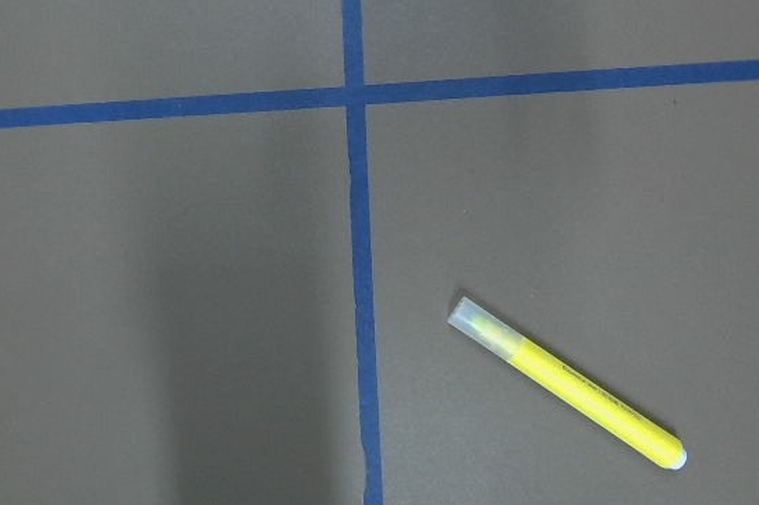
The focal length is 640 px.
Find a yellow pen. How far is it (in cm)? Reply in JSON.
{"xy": [660, 447], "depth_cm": 31.7}
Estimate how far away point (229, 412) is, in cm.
34.1
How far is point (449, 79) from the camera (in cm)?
32.8
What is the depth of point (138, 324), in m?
0.343
